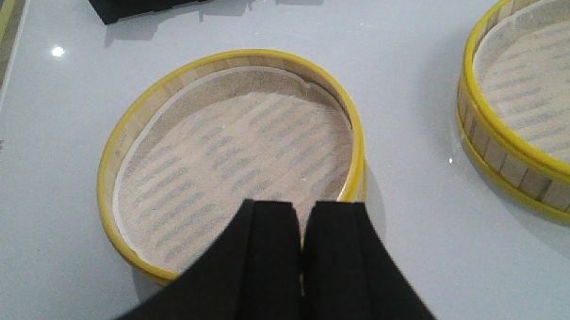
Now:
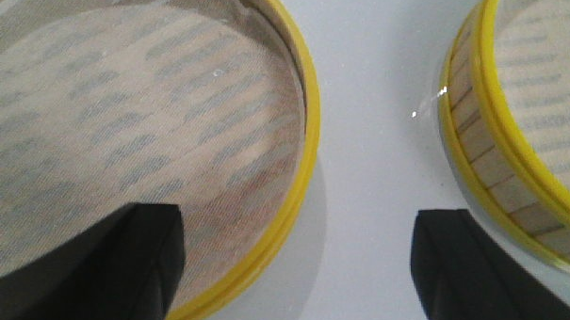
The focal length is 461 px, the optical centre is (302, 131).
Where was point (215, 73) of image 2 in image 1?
[293, 127]
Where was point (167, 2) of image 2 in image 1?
[258, 91]
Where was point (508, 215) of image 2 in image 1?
[517, 188]
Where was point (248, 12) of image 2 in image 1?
[309, 86]
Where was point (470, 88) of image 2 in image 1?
[467, 107]
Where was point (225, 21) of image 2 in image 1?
[296, 95]
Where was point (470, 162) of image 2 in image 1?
[482, 156]
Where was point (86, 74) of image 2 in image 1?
[214, 141]
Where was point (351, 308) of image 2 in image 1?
[411, 272]
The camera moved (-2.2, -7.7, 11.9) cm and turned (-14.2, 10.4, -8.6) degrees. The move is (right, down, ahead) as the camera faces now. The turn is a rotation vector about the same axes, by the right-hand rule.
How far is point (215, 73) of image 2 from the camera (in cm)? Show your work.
Same point in image 1: (293, 127)
Lens distortion: small
With the camera's turn undone = (293, 127) rotated by (14.2, -10.4, 8.6) degrees = (216, 1)
Parallax in y = 1 - 73 = -72 px
Pixels from centre = 1 - 131 = -130 px
Depth = (focal length * move down - pixels from centre * move ahead) / parallax = (461 * (-7.7) - (-130) * 11.9) / (-72) = (-3549.7 - (-1547)) / (-72) = -2002.7 / (-72) = 27.8 cm
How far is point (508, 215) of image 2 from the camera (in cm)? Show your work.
Same point in image 1: (517, 188)
Lens distortion: small
With the camera's turn undone = (517, 188) rotated by (14.2, -10.4, 8.6) degrees = (419, 97)
Parallax in y = 97 - 215 = -118 px
Pixels from centre = 97 - 131 = -34 px
Depth = (focal length * move down - pixels from centre * move ahead) / parallax = (461 * (-7.7) - (-34) * 11.9) / (-118) = (-3549.7 - (-404.6)) / (-118) = -3145.1 / (-118) = 26.7 cm
